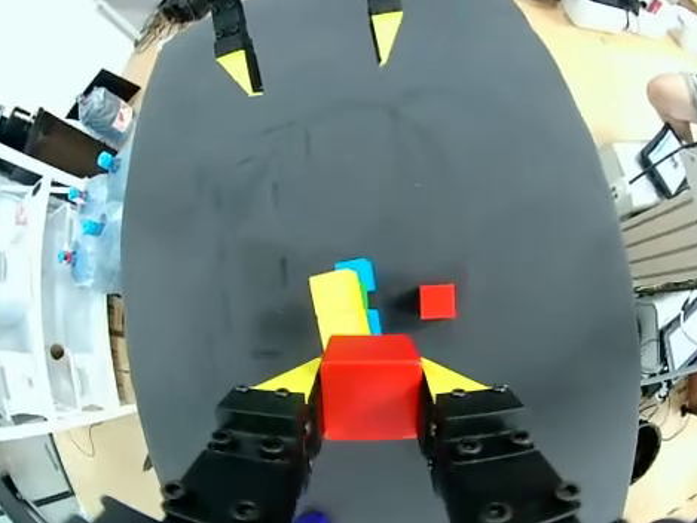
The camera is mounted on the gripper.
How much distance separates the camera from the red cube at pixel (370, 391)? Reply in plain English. The red cube at pixel (370, 391) appears at a camera distance of 9.0 centimetres.
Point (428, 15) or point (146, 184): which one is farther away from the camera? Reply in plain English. Of the two, point (428, 15) and point (146, 184), the farther is point (146, 184).
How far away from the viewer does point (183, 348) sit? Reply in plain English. In camera coordinates, point (183, 348) has a depth of 35.8 centimetres.
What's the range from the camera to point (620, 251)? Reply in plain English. The depth of point (620, 251) is 24.9 centimetres.
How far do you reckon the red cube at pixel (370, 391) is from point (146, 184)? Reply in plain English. The distance of the red cube at pixel (370, 391) from point (146, 184) is about 49.1 centimetres.
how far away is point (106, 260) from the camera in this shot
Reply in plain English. Point (106, 260) appears at a camera distance of 97.1 centimetres.
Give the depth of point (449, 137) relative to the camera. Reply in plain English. The estimated depth of point (449, 137) from the camera is 31.1 centimetres.
